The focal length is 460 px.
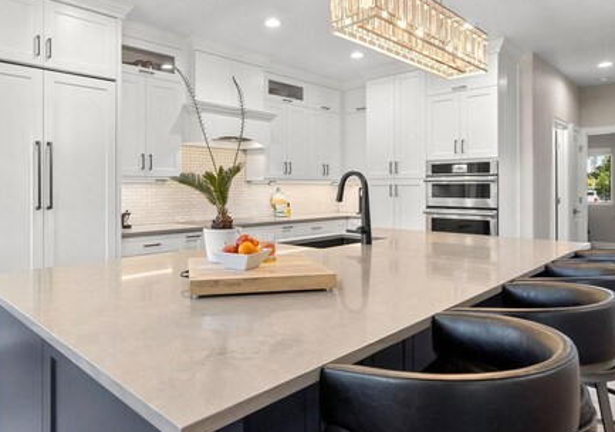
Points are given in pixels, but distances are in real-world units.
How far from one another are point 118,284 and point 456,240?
2026mm

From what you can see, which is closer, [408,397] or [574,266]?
[408,397]

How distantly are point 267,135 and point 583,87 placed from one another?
16.3ft

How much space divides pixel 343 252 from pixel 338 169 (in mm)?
4046

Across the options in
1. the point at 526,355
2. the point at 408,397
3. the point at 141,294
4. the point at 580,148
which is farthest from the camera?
the point at 580,148

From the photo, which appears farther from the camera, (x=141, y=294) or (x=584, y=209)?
(x=584, y=209)

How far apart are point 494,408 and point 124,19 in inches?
157

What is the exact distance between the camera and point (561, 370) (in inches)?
32.6

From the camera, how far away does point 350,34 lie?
2.18m

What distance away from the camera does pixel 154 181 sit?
4098 mm

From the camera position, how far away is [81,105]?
10.6 ft

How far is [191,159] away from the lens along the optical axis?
479cm

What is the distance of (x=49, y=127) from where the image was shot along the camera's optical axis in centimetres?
305

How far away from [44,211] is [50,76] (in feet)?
3.09

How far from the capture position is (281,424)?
1192 mm

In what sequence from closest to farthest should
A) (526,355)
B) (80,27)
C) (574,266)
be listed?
(526,355), (574,266), (80,27)

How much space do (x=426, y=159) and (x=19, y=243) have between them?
3933 mm

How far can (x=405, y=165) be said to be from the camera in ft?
17.2

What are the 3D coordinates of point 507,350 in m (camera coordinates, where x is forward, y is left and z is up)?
(1.08, -0.46, -0.31)

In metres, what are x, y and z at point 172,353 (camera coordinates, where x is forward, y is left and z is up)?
(0.88, 0.26, -0.26)

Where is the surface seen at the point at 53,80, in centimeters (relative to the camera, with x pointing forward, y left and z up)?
(305, 178, 95)

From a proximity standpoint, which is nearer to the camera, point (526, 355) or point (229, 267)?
point (526, 355)

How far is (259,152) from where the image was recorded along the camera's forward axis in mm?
5149
